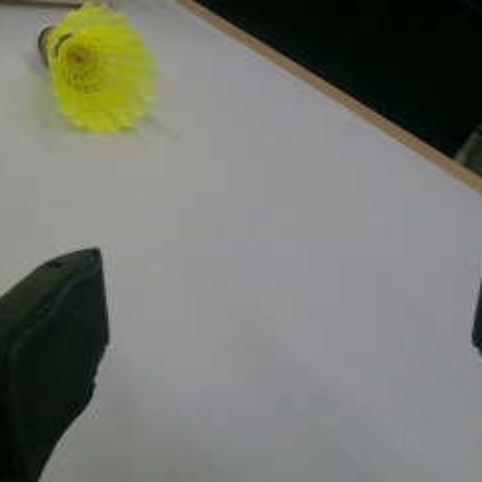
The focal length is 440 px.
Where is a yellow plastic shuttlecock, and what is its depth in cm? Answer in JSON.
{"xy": [97, 55], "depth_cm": 28.2}
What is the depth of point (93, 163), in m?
0.251
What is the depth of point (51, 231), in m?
0.203
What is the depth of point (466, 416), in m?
0.202
